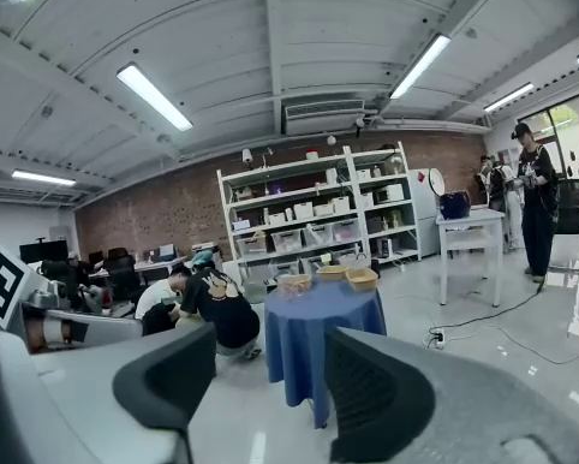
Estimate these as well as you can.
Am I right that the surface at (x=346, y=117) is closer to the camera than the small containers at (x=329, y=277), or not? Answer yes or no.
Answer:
No
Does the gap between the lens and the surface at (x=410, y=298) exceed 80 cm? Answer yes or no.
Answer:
Yes
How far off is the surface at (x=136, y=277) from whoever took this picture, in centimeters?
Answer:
The depth is 230.4 cm.
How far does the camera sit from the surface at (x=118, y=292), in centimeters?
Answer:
That's 192.1 cm.
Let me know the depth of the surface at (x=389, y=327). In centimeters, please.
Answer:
It's about 131.5 cm away.
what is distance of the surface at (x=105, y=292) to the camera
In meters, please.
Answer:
About 2.274 m from the camera.
